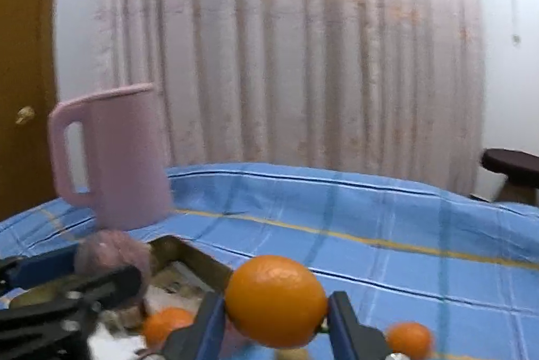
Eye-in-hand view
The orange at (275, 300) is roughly 3.6 cm across.
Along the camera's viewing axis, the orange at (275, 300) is 10.9 cm out.
